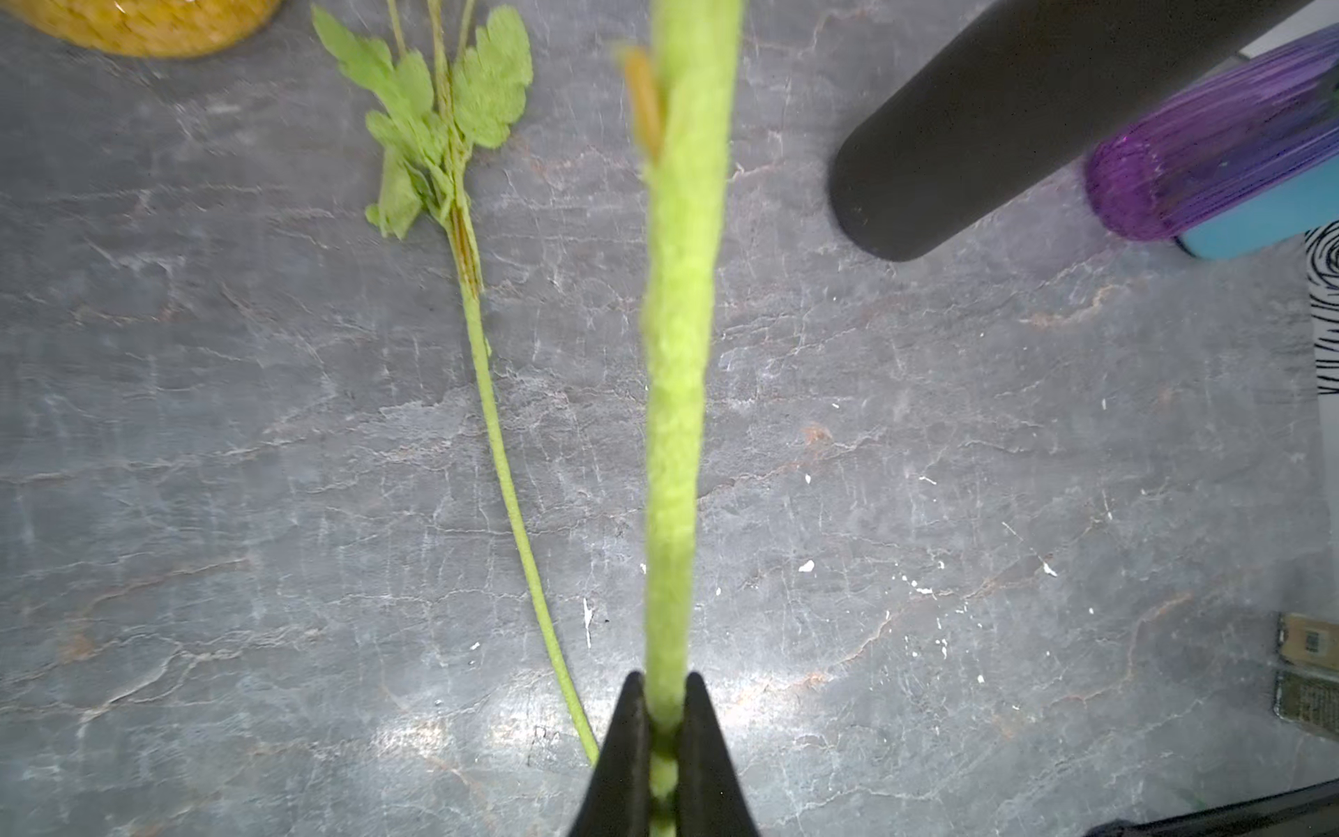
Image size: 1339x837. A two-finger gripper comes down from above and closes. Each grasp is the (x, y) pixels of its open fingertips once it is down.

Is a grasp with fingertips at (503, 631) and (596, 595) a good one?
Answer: No

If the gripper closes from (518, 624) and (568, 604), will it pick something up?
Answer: No

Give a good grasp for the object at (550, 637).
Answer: [[472, 530], [557, 501]]

